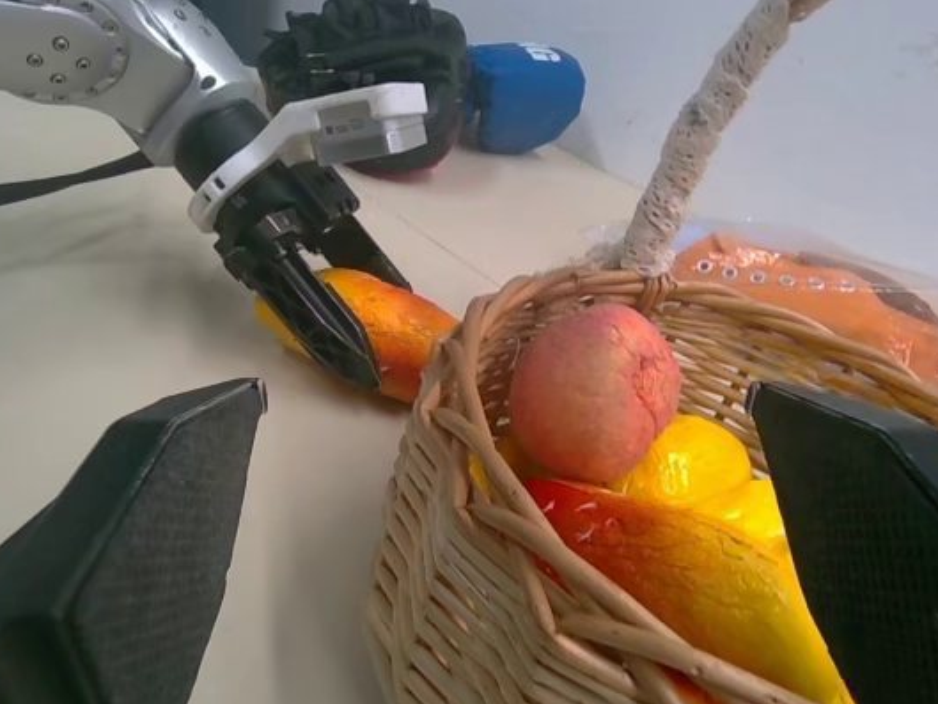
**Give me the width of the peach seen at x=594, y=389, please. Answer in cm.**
6 cm

